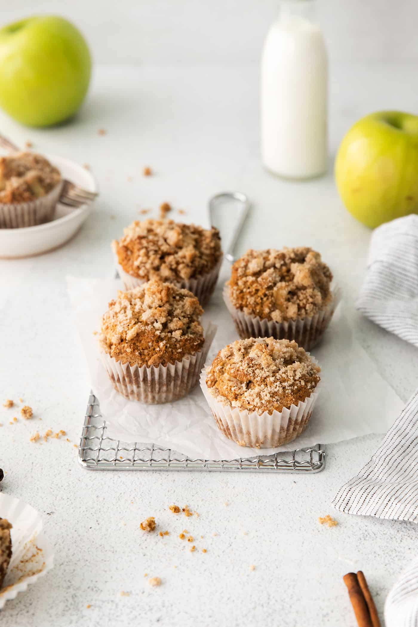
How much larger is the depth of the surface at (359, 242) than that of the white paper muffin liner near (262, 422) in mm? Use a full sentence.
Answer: From the viewpoint, the surface at (359, 242) is farther than the white paper muffin liner near (262, 422) by approximately 227mm.
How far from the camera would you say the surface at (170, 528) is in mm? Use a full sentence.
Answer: From where the picture was taken, the surface at (170, 528) is about 632mm away.
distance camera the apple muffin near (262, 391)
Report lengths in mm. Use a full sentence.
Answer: Seen from the camera, the apple muffin near (262, 391) lies at a depth of 656mm.
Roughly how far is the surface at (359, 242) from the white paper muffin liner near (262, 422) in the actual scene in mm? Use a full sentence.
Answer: As the crow flies, the surface at (359, 242) to the white paper muffin liner near (262, 422) is 274mm.
